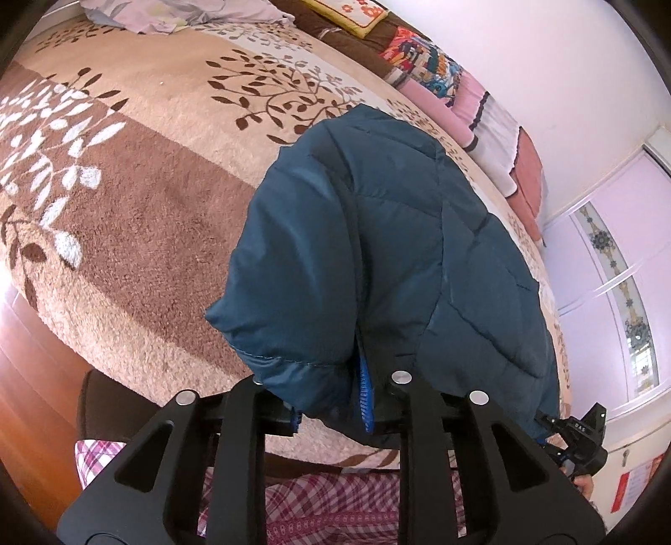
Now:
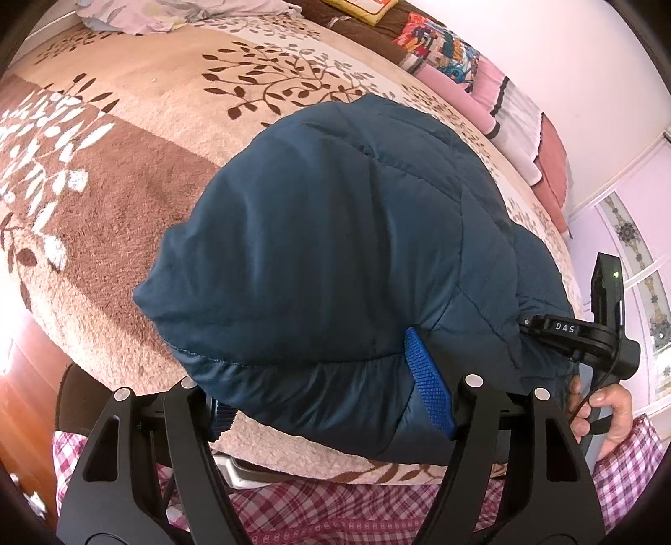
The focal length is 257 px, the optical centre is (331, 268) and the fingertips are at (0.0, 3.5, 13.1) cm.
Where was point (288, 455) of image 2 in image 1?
[304, 440]
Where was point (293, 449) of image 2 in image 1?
[308, 434]
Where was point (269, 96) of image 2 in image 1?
[271, 108]
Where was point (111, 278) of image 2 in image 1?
[132, 278]
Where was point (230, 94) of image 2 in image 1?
[236, 104]
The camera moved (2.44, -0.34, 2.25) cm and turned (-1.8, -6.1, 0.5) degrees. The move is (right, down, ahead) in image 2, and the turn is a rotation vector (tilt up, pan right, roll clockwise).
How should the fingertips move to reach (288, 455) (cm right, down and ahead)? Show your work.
In image 1: (304, 440)
Lens distortion: too large to triangulate
Depth by eye ≈ 12.3 cm
Right of the camera ≈ -2.6 cm
Down from the camera ≈ 11.3 cm
From the fingertips = (right, down, depth) − fingertips = (-2.6, 11.3, 12.3) − (0.0, 3.5, 13.1) = (-2.6, 7.8, -0.8) cm
Is that point where the fingertips would close? no
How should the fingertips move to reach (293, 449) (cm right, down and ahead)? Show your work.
In image 1: (308, 434)
Lens distortion: too large to triangulate
Depth by eye ≈ 12.5 cm
Right of the camera ≈ -2.3 cm
Down from the camera ≈ 10.9 cm
From the fingertips = (right, down, depth) − fingertips = (-2.3, 10.9, 12.5) − (0.0, 3.5, 13.1) = (-2.3, 7.4, -0.6) cm
Is that point where the fingertips would close? no
